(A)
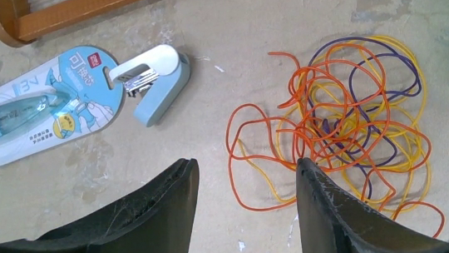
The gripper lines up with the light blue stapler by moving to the left.
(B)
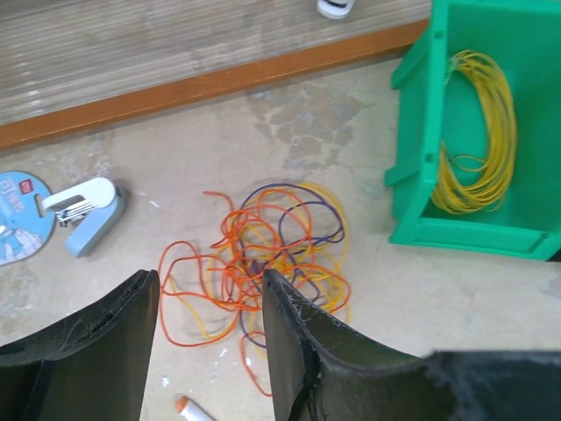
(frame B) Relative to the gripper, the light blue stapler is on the left.
